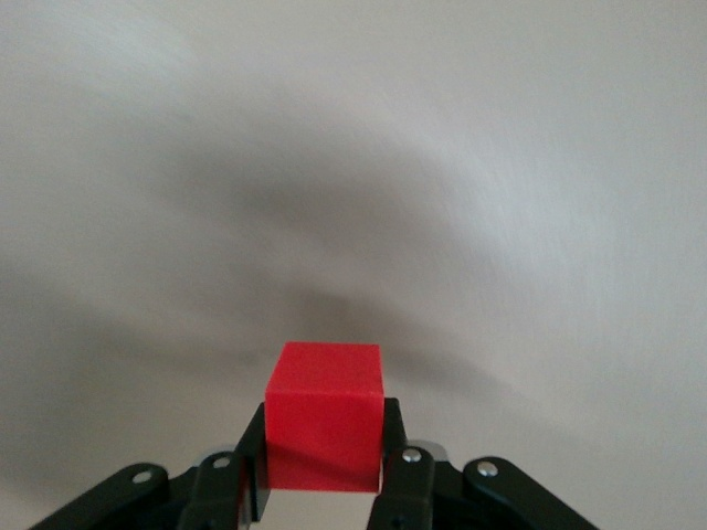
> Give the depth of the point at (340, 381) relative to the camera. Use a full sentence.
The distance from the camera to the point at (340, 381) is 13.2 cm.
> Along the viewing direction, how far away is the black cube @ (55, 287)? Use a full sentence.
I can't spot any black cube.
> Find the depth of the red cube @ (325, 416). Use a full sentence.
Looking through the camera, the red cube @ (325, 416) is about 12.6 cm away.
